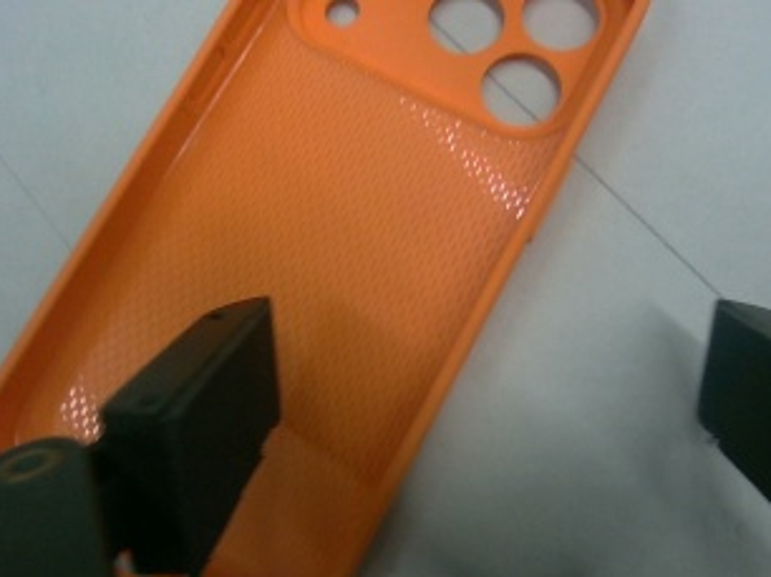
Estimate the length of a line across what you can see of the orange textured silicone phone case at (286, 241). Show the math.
Physical span ≈ 7.6 cm
Edges: (131, 159), (471, 340)
Span in the image = sqrt((471 - 131)^2 + (340 - 159)^2) = 385 px
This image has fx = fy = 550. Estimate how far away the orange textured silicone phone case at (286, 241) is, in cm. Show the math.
Depth = focal length * physical span / span in the image = 550 * 7.6 / 385 = 10.9 cm
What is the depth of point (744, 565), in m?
0.100
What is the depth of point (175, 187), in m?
0.113
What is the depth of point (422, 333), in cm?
10.7
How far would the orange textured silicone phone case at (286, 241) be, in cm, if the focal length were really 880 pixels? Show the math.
Depth = focal length * physical span / span in the image = 880 * 7.6 / 385 = 17.4 cm
